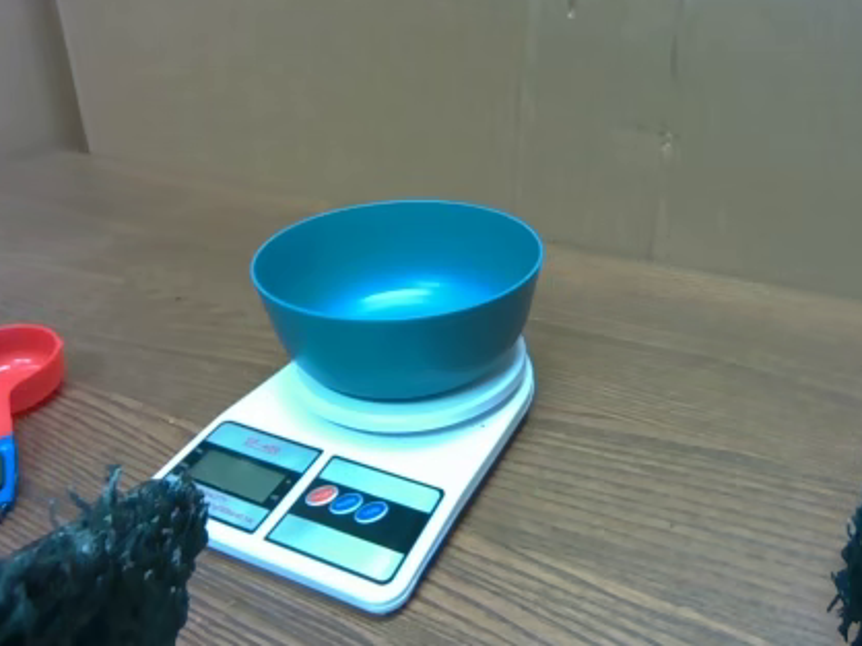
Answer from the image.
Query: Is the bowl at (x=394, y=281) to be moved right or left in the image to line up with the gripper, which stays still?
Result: right
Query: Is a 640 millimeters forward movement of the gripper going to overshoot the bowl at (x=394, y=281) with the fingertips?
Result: yes
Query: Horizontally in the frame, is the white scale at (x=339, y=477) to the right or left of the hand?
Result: left
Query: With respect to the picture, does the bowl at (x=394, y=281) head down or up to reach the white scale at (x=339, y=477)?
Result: down
